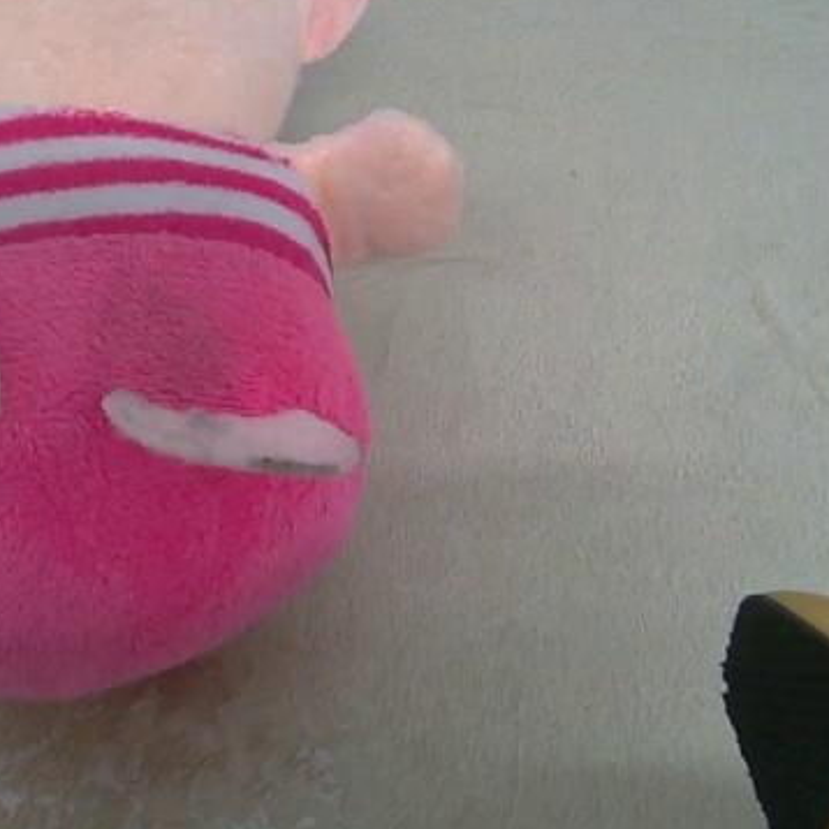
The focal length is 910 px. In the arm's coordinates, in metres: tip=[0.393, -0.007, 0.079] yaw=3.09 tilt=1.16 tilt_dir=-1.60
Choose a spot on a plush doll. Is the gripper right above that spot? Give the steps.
Plush doll: pixel (77, 343)
Where the gripper would land: (309, 784)
Gap right in the image ~ -0.026 m
Gap up in the image ~ 0.033 m
Image right, in the arm's axes = (cos(yaw), sin(yaw)) = (cos(3.09), sin(3.09)) = (-0.999, 0.052)
Image up, in the arm's axes = (-sin(yaw), cos(yaw)) = (-0.052, -0.999)
Move = gap right * image right + gap up * image up = -0.026 * (-0.999, 0.052) + 0.033 * (-0.052, -0.999) = (0.024, -0.034) m
Goal = tip + move = (0.393, -0.007) + (0.024, -0.034) = (0.417, -0.041) m
Length of the move = sqrt(0.024**2 + (-0.034)**2) = 0.042 m
Lined up (within 0.02 m)? 0.042 >= 0.02, so no
